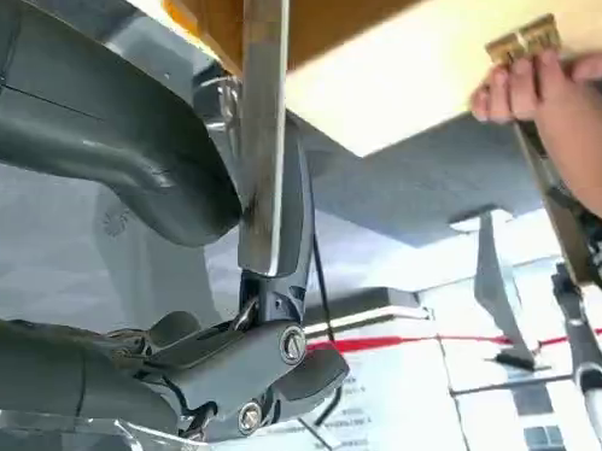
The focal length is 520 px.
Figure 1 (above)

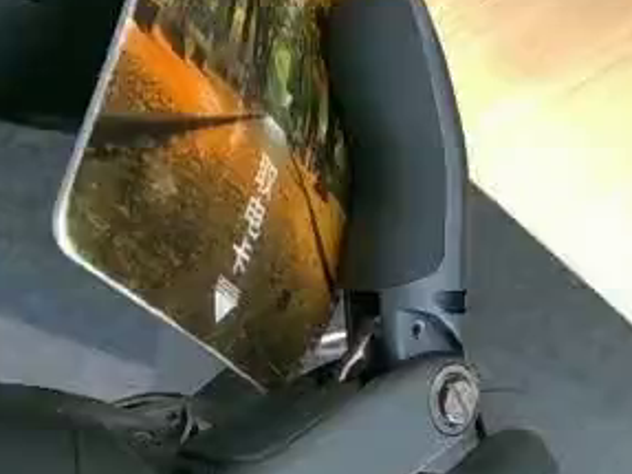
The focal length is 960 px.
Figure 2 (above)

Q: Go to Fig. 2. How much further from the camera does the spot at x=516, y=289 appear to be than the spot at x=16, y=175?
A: 0.50 meters
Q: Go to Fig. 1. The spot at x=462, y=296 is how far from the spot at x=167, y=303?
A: 4.98 meters
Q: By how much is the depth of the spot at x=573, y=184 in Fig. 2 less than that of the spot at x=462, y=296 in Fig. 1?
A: 5.33 meters
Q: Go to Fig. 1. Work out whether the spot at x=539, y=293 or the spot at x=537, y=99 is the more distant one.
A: the spot at x=539, y=293
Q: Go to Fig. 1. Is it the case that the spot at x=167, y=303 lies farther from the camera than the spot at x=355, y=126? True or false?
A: true
